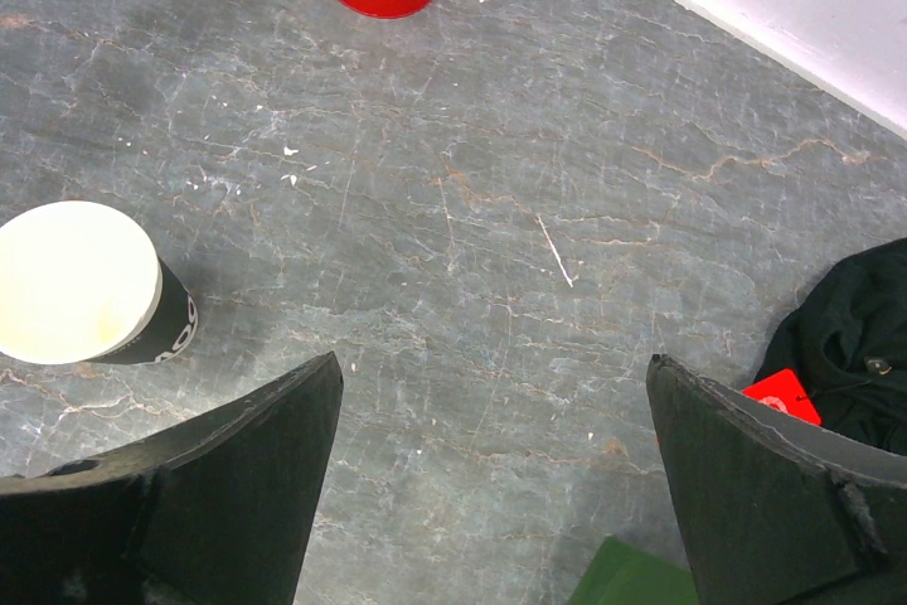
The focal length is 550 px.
The Euclidean distance from the gripper fingertips to the red tag at [777, 391] is 0.368m.
The distance separating the cup at [76, 295] from the fingertips is 0.262m.
